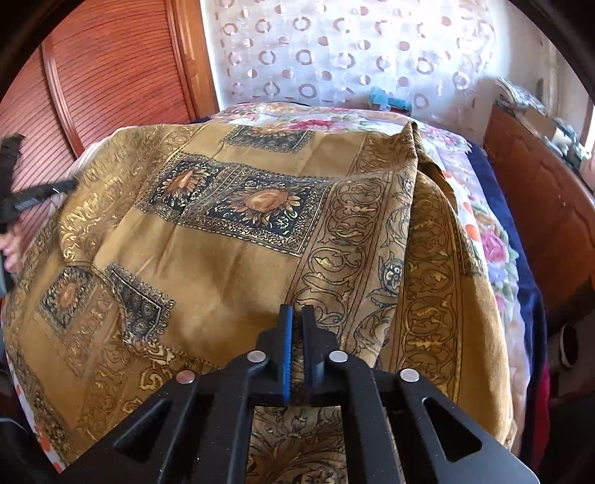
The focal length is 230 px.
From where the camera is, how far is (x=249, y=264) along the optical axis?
0.135 metres

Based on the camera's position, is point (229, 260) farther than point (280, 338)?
Yes

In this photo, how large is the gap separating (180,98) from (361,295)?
121.7 centimetres

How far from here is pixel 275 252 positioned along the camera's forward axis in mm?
138

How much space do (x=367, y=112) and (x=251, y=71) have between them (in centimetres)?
116.2

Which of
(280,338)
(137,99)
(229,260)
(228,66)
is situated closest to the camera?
(280,338)

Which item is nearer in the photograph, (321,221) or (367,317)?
(367,317)

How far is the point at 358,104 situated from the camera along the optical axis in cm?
143.9

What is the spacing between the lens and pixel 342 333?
10.6 cm

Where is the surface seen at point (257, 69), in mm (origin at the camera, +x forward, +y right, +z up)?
(1400, -308, 1479)

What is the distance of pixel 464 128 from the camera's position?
1204 mm

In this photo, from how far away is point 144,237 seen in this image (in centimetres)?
16.3

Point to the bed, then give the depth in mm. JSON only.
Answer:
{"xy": [495, 246], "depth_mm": 445}

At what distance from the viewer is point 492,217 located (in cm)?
50.4

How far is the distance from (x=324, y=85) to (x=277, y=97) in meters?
0.396

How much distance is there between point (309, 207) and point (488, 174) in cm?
95.5

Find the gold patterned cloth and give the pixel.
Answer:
(231, 238)

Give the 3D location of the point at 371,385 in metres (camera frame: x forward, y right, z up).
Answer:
(0.060, 0.023, -0.040)

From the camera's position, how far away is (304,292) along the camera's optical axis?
122 mm
